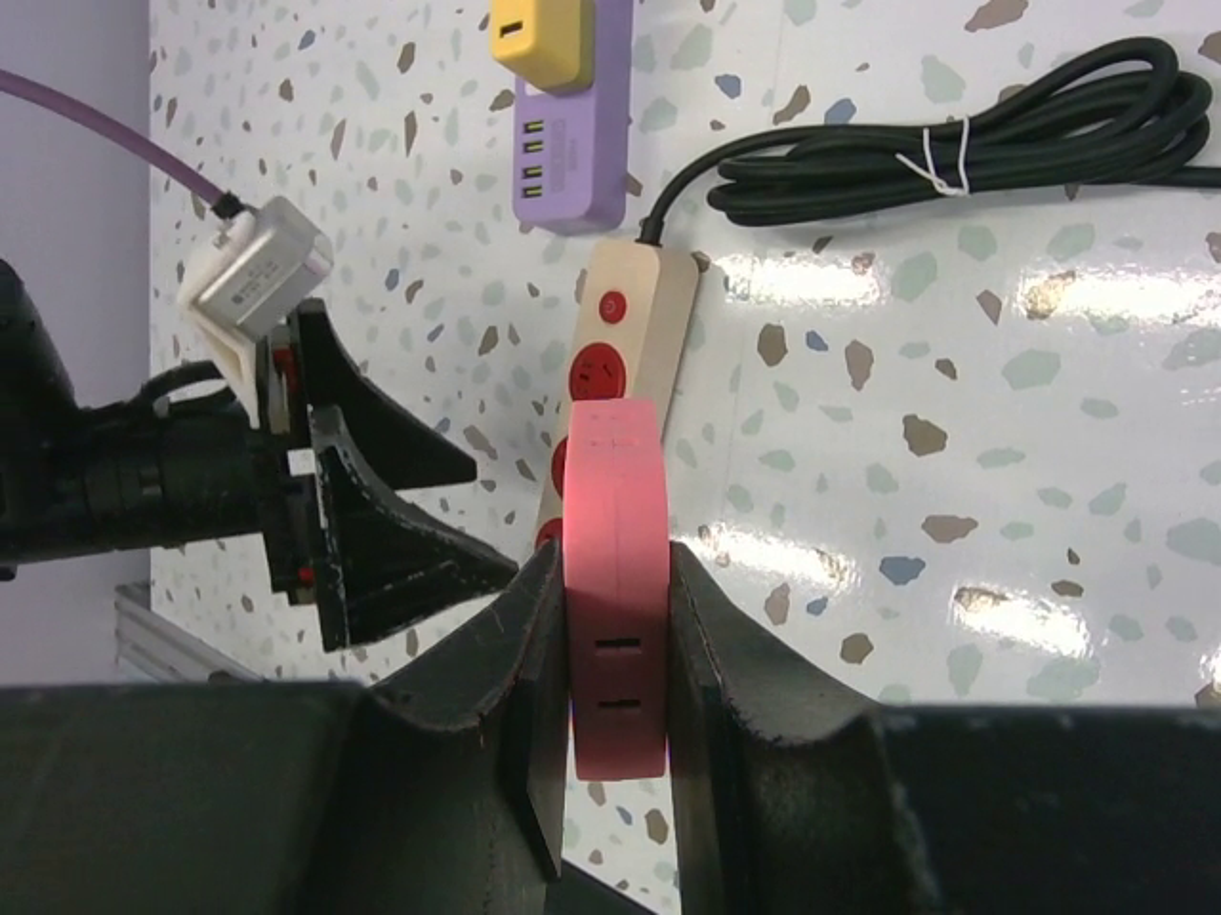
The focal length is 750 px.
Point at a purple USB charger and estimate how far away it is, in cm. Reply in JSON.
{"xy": [569, 138], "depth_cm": 35.7}
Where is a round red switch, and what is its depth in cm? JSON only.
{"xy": [600, 372], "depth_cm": 35.2}
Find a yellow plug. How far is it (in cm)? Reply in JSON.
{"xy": [540, 37], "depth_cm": 31.2}
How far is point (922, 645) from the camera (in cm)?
31.4
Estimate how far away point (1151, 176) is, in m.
0.244
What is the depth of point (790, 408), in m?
0.339
